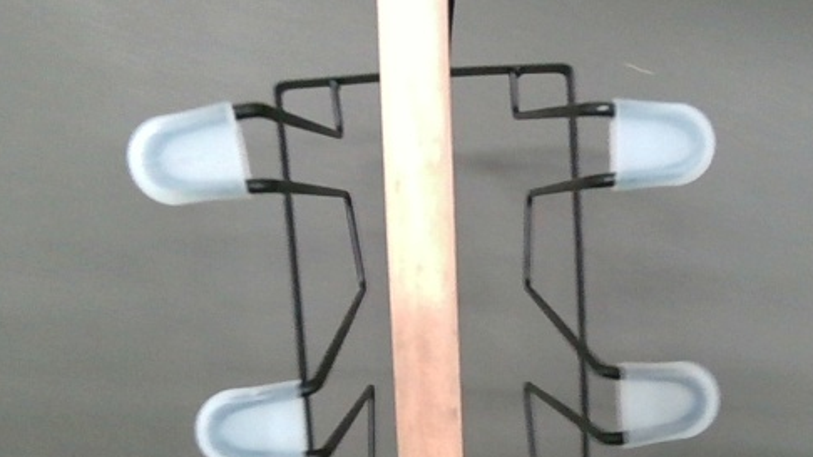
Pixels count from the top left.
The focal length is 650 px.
For a 1 cm opening, is the pale blue pegs narrow enough? Answer: No.
